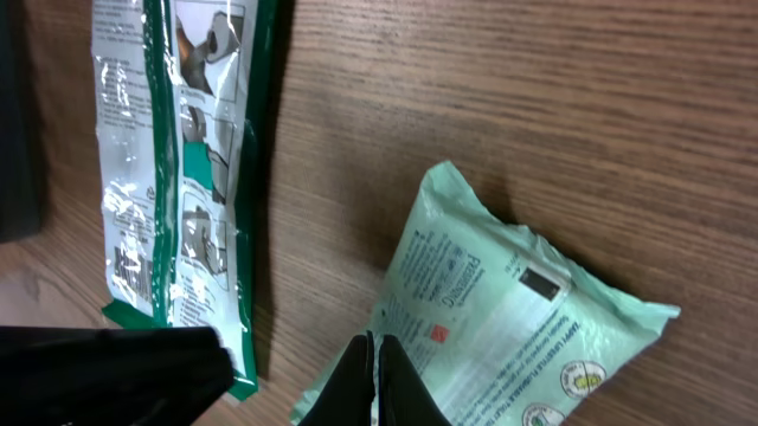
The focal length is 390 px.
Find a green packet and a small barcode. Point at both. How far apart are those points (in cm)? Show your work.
Green packet: at (516, 331), depth ≈ 11.7 cm
Small barcode: at (133, 270), depth ≈ 24.6 cm
Gap in the image plane ≈ 20.0 cm
Depth gap = 24.6 − 11.7 = 12.9 cm
Distance = √(gap in the image plane² + depth gap²) = √(20.0² + 12.9²) = 23.8 cm
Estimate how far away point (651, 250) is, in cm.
11.4
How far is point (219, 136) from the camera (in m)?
0.17
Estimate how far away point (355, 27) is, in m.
0.15
